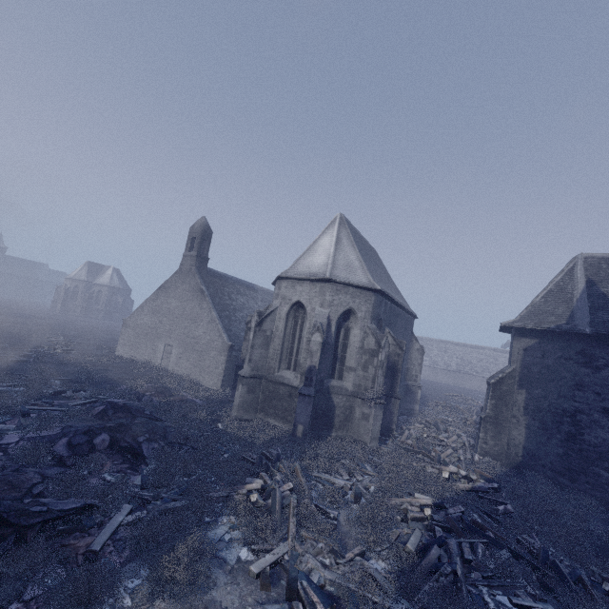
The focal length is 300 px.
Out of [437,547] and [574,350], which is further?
[574,350]

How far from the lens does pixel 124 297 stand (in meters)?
72.1

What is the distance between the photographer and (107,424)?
1009 cm

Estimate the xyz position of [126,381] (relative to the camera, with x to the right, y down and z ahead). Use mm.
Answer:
(-10391, 4461, 17734)

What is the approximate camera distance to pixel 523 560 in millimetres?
7531

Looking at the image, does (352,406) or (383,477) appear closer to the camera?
(383,477)

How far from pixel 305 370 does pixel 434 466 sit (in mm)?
6258

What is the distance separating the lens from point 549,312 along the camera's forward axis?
15.4 m

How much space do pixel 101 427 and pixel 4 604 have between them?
5.80 m

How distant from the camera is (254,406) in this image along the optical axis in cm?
1516

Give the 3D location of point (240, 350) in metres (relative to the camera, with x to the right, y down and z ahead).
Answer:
(-4.71, 3.38, 22.33)

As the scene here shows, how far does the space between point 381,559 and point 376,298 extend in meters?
10.9

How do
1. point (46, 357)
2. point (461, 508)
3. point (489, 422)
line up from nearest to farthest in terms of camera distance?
point (461, 508), point (489, 422), point (46, 357)

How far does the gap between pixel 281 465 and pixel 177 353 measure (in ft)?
55.7

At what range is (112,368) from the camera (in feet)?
71.2

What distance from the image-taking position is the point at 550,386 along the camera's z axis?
14.4m

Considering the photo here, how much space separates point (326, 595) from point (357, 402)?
9.10m

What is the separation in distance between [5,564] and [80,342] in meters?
31.7

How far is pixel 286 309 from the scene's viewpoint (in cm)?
1554

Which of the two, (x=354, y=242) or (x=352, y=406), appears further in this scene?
(x=354, y=242)

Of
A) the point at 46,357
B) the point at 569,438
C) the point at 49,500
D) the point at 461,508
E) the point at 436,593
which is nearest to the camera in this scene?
the point at 436,593

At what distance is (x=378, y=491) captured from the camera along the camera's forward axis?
33.3ft

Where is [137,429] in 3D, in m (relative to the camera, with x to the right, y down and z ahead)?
(-5.64, 4.22, 10.28)
